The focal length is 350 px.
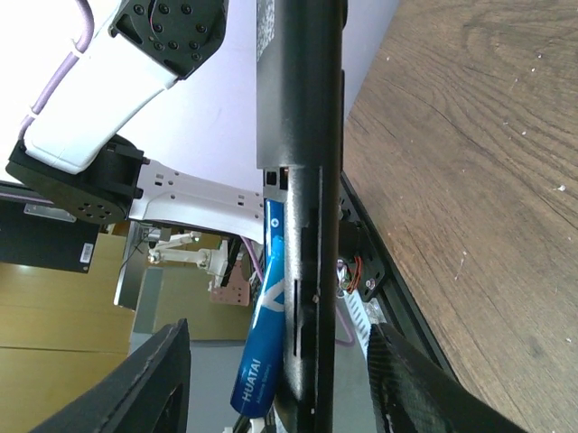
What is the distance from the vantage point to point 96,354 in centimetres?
322.0

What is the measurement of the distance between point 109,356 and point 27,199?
117.42 inches

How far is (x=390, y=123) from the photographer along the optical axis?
1.800 feet

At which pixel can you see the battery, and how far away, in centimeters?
[266, 319], 7.9 centimeters

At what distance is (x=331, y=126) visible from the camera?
68 millimetres

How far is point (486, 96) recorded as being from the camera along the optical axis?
0.378 metres

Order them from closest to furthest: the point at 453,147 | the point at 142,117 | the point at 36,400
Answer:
the point at 453,147
the point at 142,117
the point at 36,400

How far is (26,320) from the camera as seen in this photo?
3127mm

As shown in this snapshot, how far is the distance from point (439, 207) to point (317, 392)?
386mm

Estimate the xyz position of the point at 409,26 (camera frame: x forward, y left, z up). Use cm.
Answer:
(54.5, -19.1, 29.6)

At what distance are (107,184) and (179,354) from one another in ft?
1.147

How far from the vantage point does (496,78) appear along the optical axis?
0.369 metres

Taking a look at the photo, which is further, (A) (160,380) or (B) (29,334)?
(B) (29,334)

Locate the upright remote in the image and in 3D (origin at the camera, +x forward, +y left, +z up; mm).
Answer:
(302, 180), at (69, -3, 7)

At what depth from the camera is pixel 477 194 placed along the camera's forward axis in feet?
1.202

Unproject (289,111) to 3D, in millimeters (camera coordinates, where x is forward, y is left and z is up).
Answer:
(68, 0, 20)

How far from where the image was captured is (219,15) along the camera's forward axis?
219 mm

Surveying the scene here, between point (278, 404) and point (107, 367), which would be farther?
point (107, 367)

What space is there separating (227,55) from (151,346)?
2.185 feet
